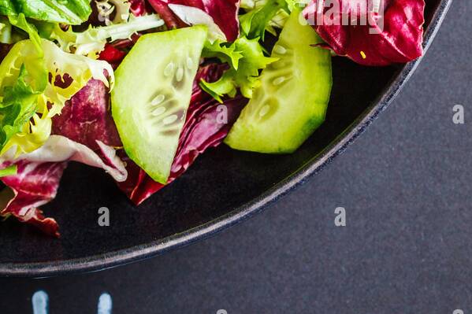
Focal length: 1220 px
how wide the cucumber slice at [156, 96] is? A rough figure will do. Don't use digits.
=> Two centimetres.
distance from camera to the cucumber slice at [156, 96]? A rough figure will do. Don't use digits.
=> Thirty-five centimetres.
